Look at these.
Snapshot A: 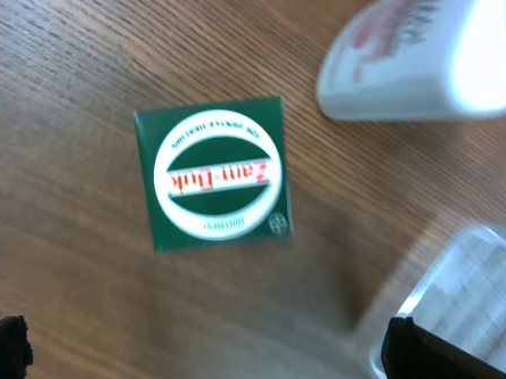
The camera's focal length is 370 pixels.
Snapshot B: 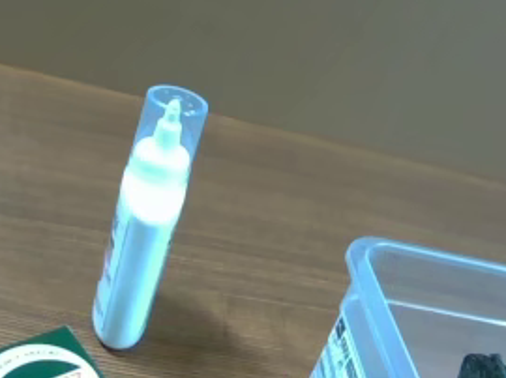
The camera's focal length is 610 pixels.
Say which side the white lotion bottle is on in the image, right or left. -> Left.
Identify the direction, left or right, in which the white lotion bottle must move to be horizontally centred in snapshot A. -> Left.
